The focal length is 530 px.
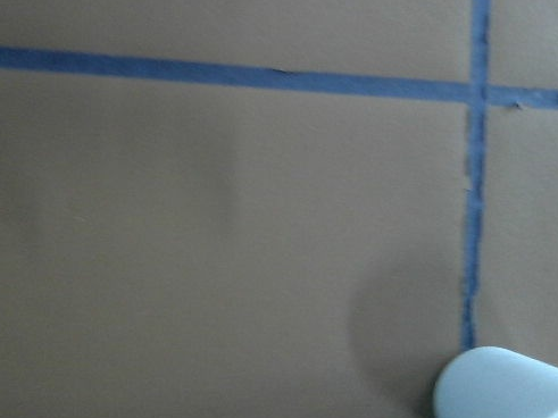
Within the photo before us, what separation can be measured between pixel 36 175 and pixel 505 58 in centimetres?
23.4

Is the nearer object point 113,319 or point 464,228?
point 113,319

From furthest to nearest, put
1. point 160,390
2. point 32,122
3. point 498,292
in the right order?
point 498,292, point 160,390, point 32,122

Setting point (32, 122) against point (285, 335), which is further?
point (285, 335)

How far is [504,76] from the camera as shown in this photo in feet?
0.873

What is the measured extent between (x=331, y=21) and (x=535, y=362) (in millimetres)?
189

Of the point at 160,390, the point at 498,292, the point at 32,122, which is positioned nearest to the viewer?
the point at 32,122

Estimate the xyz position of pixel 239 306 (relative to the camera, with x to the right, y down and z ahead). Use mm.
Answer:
(-20, 48, 260)

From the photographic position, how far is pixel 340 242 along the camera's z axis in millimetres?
264

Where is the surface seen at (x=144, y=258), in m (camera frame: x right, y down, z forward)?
(-0.064, 0.024, 0.251)

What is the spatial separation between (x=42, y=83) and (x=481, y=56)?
0.212m

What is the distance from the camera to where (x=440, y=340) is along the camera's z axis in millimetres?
277

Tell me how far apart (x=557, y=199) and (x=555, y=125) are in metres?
0.038

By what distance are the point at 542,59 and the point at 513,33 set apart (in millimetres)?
20

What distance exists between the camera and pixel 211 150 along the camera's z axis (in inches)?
9.83

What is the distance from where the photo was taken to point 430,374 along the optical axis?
0.912 ft

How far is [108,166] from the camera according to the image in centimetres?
24.4

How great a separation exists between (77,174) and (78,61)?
0.170 feet

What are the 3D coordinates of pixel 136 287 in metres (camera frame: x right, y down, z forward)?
(-0.068, 0.038, 0.252)

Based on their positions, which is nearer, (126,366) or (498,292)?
(126,366)

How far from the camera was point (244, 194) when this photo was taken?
25.4 cm

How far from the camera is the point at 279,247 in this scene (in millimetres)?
259

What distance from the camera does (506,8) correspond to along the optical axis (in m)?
0.262
